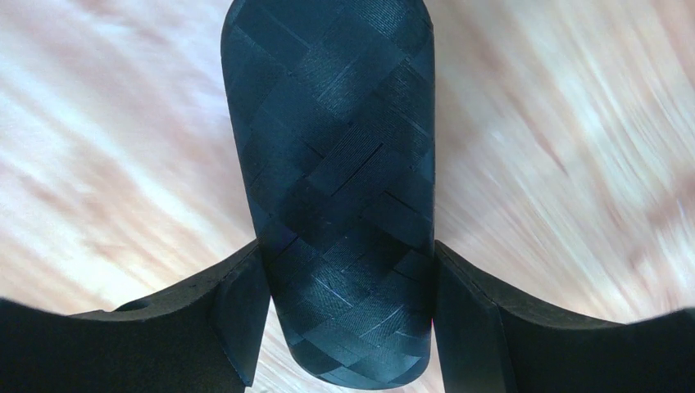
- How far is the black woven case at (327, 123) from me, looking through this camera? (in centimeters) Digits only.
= 10
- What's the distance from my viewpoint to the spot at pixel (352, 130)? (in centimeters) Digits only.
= 10
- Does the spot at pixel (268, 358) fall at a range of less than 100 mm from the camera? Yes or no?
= No
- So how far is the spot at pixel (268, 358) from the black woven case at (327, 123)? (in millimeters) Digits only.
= 146
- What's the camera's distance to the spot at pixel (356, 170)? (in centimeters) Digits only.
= 10
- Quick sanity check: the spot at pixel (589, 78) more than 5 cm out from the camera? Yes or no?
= Yes
